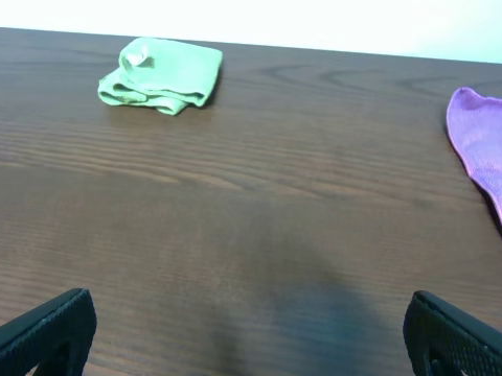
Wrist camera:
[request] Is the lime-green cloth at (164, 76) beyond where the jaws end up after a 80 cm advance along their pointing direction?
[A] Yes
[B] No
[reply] B
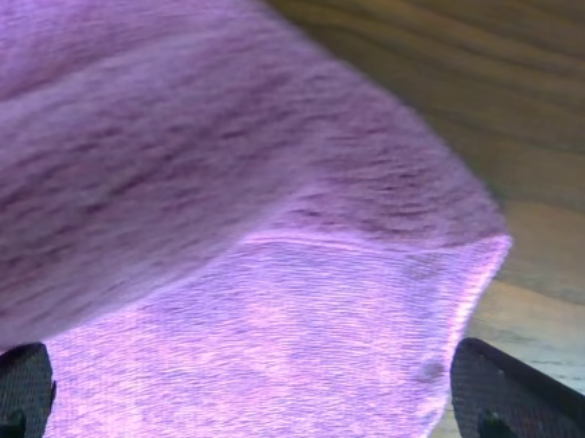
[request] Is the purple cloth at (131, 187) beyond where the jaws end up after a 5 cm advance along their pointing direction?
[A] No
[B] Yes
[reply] A
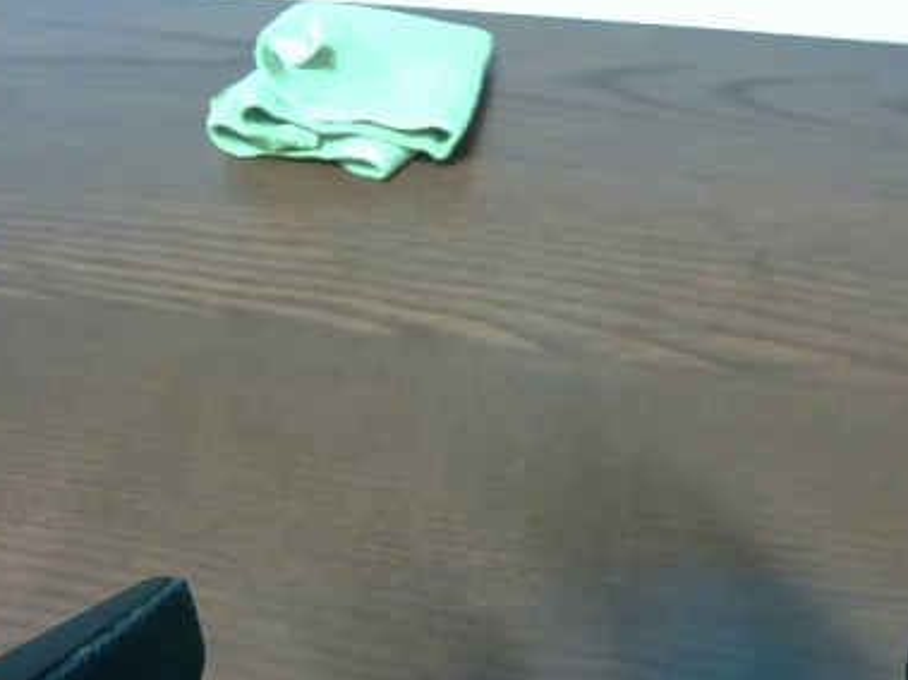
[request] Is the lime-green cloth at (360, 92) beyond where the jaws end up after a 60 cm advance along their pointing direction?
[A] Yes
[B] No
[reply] B
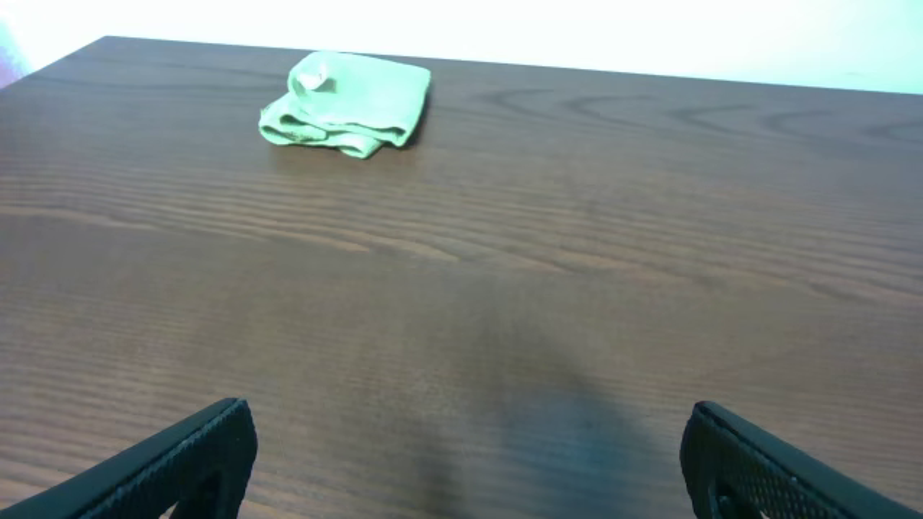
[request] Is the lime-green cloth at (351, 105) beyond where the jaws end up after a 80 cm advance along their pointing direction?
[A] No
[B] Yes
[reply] A
